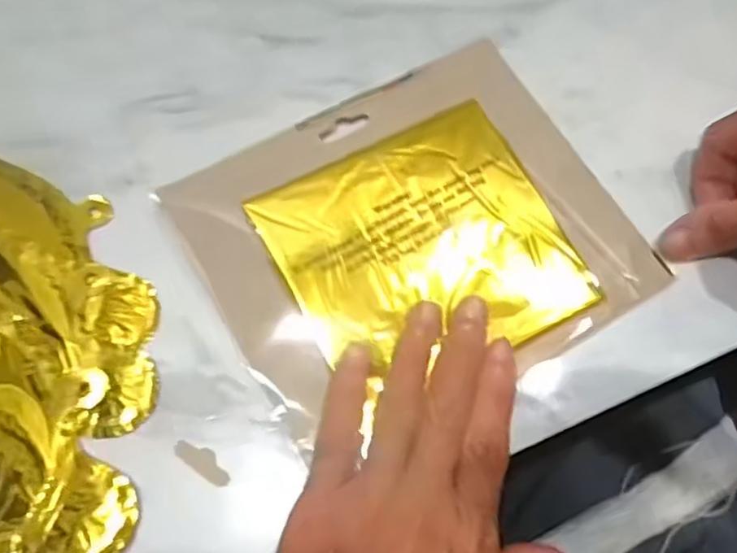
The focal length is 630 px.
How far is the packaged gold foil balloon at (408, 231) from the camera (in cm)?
30.3
